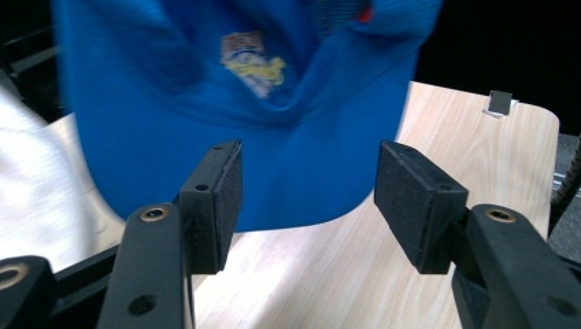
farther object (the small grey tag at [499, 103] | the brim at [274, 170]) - The small grey tag
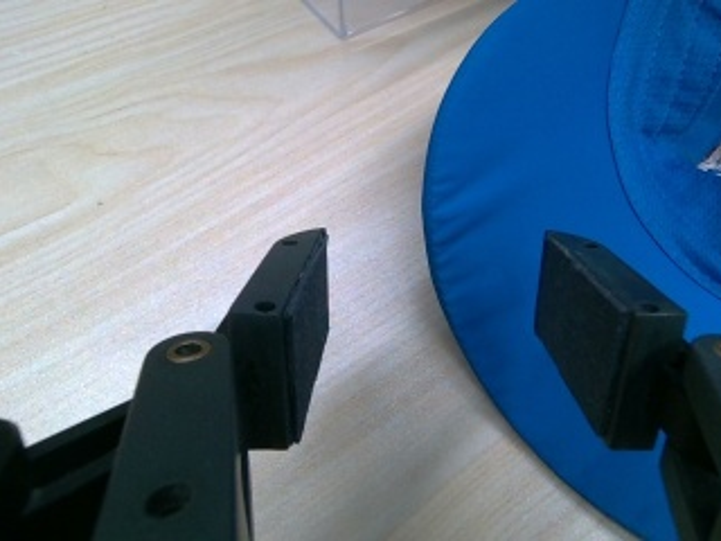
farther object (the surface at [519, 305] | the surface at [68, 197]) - The surface at [68, 197]
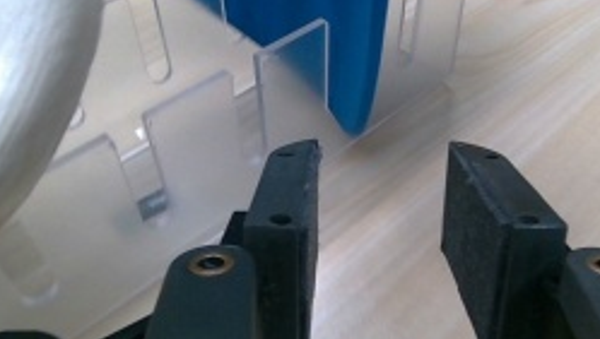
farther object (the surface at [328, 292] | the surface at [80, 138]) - The surface at [80, 138]
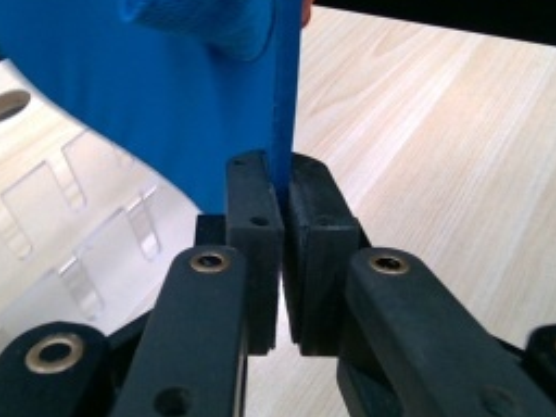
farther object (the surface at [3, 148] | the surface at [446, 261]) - The surface at [3, 148]
